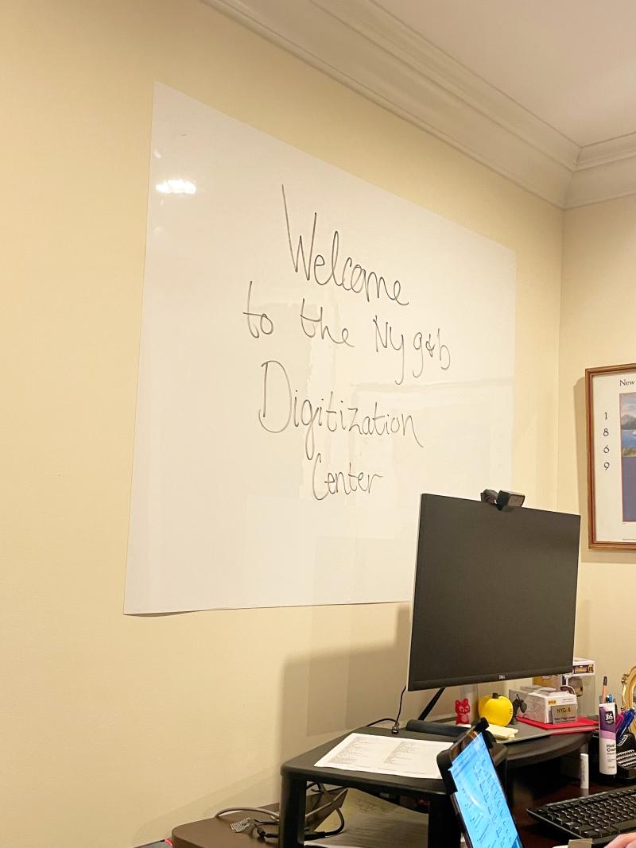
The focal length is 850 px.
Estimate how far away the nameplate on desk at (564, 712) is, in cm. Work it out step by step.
Endpoints: (549, 714), (577, 714)
Actual span ~ 6.3 cm
Span in pixels = 577 - 549 = 28 px
Distance = focal length * actual span / span in pixels = 850 * 6.3 / 28 = 191.2 cm
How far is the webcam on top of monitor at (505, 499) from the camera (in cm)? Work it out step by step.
Endpoints: (480, 496), (523, 504)
Actual span ~ 9.6 cm
Span in pixels = sqrt((523 - 480)**2 + (504 - 496)**2) = 44 px
Distance = focal length * actual span / span in pixels = 850 * 9.6 / 44 = 185.5 cm
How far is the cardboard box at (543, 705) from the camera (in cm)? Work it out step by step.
Endpoints: (509, 697), (577, 697)
Actual span ~ 15.5 cm
Span in pixels = 577 - 509 = 68 px
Distance = focal length * actual span / span in pixels = 850 * 15.5 / 68 = 193.8 cm
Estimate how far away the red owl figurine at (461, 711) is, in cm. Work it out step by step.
Endpoints: (463, 698), (465, 725)
Actual span ~ 5.9 cm
Span in pixels = sqrt((465 - 463)**2 + (725 - 698)**2) = 27 px
Distance = focal length * actual span / span in pixels = 850 * 5.9 / 27 = 185.7 cm
